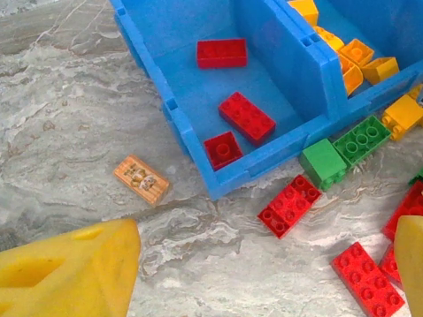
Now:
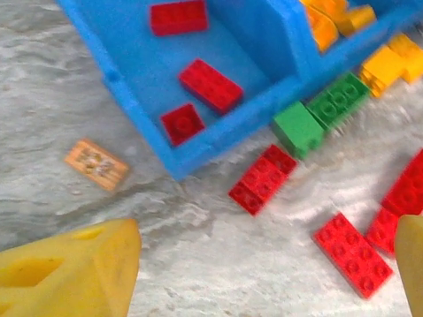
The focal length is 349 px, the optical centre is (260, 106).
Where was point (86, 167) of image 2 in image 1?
[132, 180]
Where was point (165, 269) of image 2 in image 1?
[196, 280]
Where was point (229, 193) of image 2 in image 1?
[258, 216]
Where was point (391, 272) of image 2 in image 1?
[402, 302]
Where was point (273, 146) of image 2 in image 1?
[299, 176]
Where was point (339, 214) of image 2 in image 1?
[356, 243]
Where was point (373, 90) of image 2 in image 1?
[393, 133]
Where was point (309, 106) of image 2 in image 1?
[334, 143]
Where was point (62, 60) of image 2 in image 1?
[115, 83]
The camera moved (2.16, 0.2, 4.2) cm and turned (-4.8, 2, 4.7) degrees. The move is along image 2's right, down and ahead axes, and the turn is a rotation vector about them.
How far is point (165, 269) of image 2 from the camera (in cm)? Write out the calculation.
In image 1: (196, 280)
Lens distortion: small
Corrected for the turn = (196, 280) rotated by (4.8, -2, -4.7) degrees = (199, 251)
Disparity in x = 199 - 165 = 34 px
Pixels from centre = 199 - 260 = -61 px
Depth = (focal length * move right - pixels from centre * move ahead) / disparity = (349 * 2.16 - (-61) * 4.2) / 34 = (753.84 - (-256.2)) / 34 = 1010.04 / 34 = 29.7 cm
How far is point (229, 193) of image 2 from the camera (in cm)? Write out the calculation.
In image 1: (258, 216)
Lens distortion: small
Corrected for the turn = (258, 216) rotated by (4.8, -2, -4.7) degrees = (254, 185)
Disparity in x = 254 - 229 = 25 px
Pixels from centre = 254 - 260 = -6 px
Depth = (focal length * move right - pixels from centre * move ahead) / disparity = (349 * 2.16 - (-6) * 4.2) / 25 = (753.84 - (-25.2)) / 25 = 779.04 / 25 = 31.2 cm
